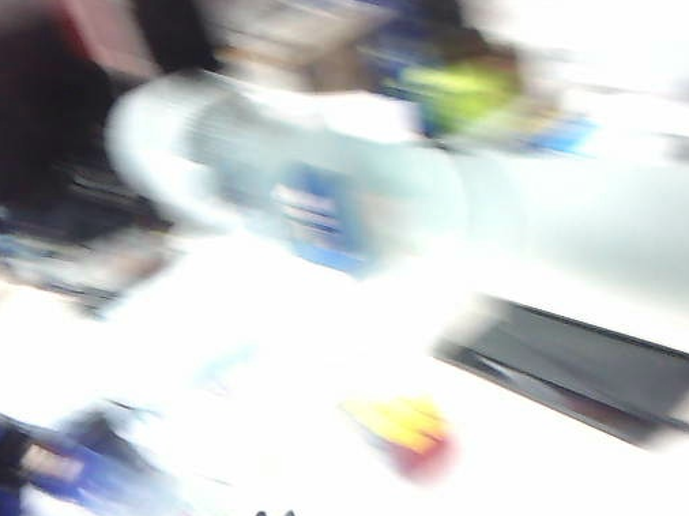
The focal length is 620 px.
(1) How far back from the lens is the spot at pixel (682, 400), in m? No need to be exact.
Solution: Its depth is about 0.49 meters.
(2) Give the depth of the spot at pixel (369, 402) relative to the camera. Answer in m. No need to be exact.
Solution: About 0.53 meters from the camera.
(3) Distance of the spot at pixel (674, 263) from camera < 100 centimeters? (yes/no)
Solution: Yes.
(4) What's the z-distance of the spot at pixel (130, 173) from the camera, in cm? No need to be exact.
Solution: Maybe 126 centimeters.
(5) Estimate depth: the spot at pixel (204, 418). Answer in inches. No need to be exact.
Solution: The spot at pixel (204, 418) sits about 25 inches away.
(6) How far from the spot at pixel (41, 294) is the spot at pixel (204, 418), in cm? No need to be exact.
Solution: Around 48 centimeters.
